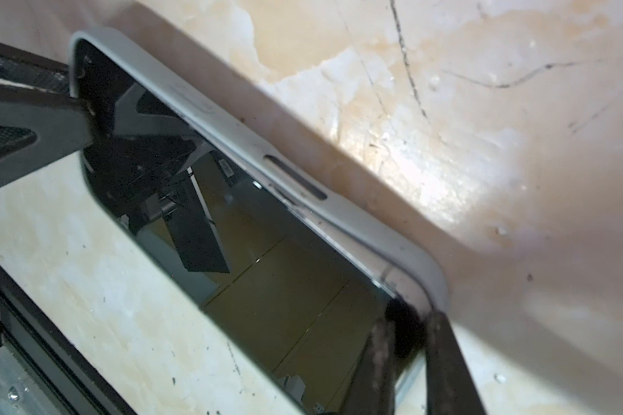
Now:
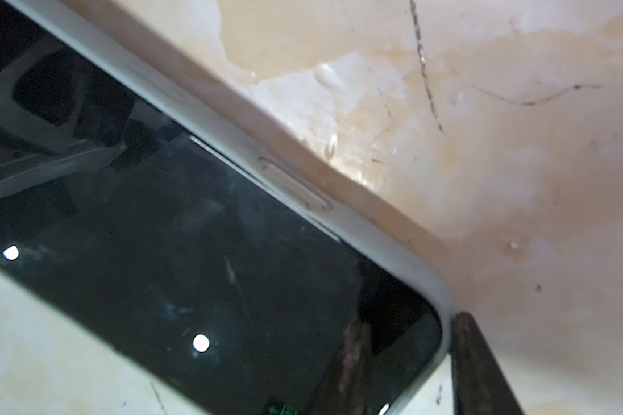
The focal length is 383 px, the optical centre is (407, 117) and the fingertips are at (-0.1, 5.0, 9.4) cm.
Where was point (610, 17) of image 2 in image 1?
out of view
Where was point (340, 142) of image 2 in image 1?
[342, 130]
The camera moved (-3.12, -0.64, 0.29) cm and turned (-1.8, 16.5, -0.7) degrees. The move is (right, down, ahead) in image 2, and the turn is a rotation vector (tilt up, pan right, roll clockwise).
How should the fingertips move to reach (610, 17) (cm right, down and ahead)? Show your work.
Same point in image 1: out of view, so can't triangulate
Depth ≈ 8.0 cm
Right of the camera = (x − centre x) × depth / focal length = (610 − 407) × 8.0 / 383 = 4.2 cm
Down from the camera = (y − centre y) × depth / focal length = (17 − 117) × 8.0 / 383 = -2.1 cm
From the fingertips = (right, down, depth) − fingertips = (4.2, -2.1, 8.0) − (-0.1, 5.0, 9.4) = (4.3, -7.1, -1.4) cm
Between the fingers? no
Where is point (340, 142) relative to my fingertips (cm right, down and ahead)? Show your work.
Same point in image 1: (342, 130)
Lens distortion: small
Corrected for the turn = (342, 130) rotated by (1.8, -16.5, 0.7) degrees = (219, 117)
Parallax in x = 219 − 340 = -121 px
Pixels from centre = 219 − 407 = -188 px
Depth = (focal length × move right − pixels from centre × move ahead) / parallax = (383 × (-3.12) − (-188) × 0.29) / (-121) = (-1194.96 − (-54.52)) / (-121) = -1140.44 / (-121) = 9.4 cm
Right of the camera = (x − centre x) × depth / focal length = (340 − 407) × 9.4 / 383 = -1.6 cm
Down from the camera = (y − centre y) × depth / focal length = (142 − 117) × 9.4 / 383 = 0.6 cm
From the fingertips = (right, down, depth) − fingertips = (-1.6, 0.6, 9.4) − (-0.1, 5.0, 9.4) = (-1.5, -4.4, 0.0) cm
Between the fingers? no
